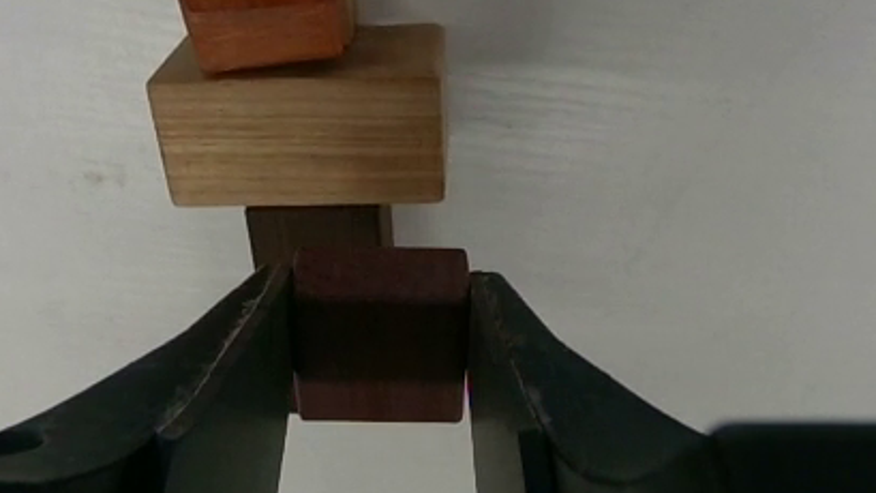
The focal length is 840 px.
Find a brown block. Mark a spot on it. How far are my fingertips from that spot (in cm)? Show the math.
Where the fingertips would meet: pixel (382, 287), depth ≈ 14.9 cm
Brown block: pixel (382, 316), depth ≈ 13.8 cm
Ahead = object depth − fingertip depth = 13.8 − 14.9 = -1.1 cm
Right of the fingertips ≈ 0.0 cm
Down from the fingertips ≈ 0.4 cm
Straight-line distance = √(ahead² + right² + down²) = √((-1.1)² + 0.0² + 0.4²) = 1.2 cm
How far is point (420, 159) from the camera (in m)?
0.171
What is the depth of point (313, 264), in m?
0.142
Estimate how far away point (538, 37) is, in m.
0.188
